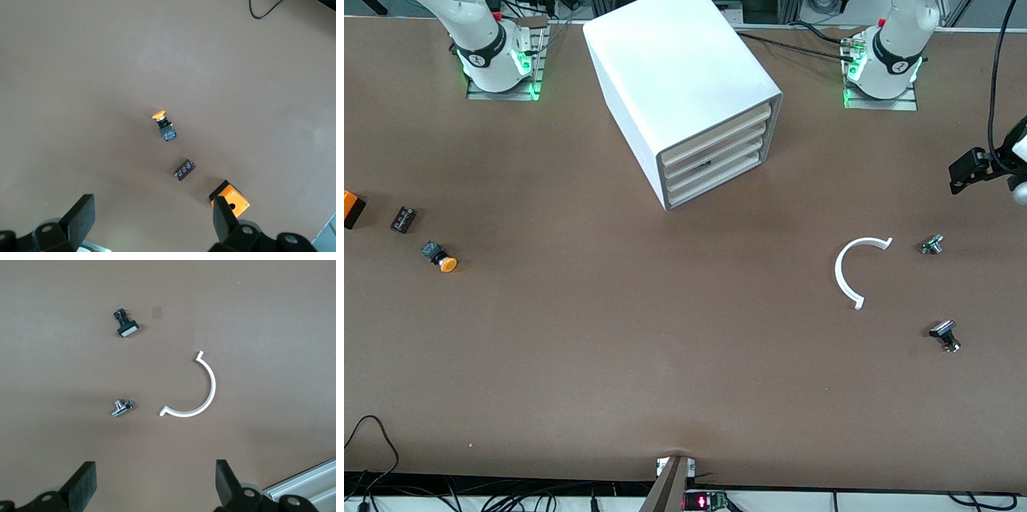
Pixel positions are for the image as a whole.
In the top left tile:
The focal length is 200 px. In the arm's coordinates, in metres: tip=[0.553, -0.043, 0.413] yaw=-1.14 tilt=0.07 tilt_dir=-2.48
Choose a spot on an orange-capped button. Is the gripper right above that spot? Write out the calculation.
Orange-capped button: pixel (164, 125)
Going straight down, the gripper lands at: (161, 123)
Error right in the image ~ 0.006 m
Error up in the image ~ -0.006 m
Image right, in the arm's axes = (cos(yaw), sin(yaw)) = (cos(-1.14), sin(-1.14)) = (0.418, -0.909)
Image up, in the arm's axes = (-sin(yaw), cos(yaw)) = (0.909, 0.418)
Move = error right * image right + error up * image up = 0.006 * (0.418, -0.909) + (-0.006) * (0.909, 0.418) = (-0.003, -0.008) m
Goal = tip + move = (0.553, -0.043) + (-0.003, -0.008) = (0.550, -0.051) m
Length of the move = sqrt((-0.003)**2 + (-0.008)**2) = 0.009 m
Lined up (within 0.02 m)? 0.009 < 0.02, so yes
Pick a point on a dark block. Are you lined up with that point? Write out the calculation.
Dark block: pixel (184, 169)
Going straight down, the gripper lands at: (161, 123)
Error right in the image ~ 0.062 m
Error up in the image ~ -0.135 m
Image right, in the arm's axes = (cos(yaw), sin(yaw)) = (cos(-1.14), sin(-1.14)) = (0.418, -0.909)
Image up, in the arm's axes = (-sin(yaw), cos(yaw)) = (0.909, 0.418)
Move = error right * image right + error up * image up = 0.062 * (0.418, -0.909) + (-0.135) * (0.909, 0.418) = (-0.097, -0.113) m
Goal = tip + move = (0.553, -0.043) + (-0.097, -0.113) = (0.456, -0.156) m
Length of the move = sqrt((-0.097)**2 + (-0.113)**2) = 0.149 m
Lined up (within 0.02 m)? 0.149 >= 0.02, so no
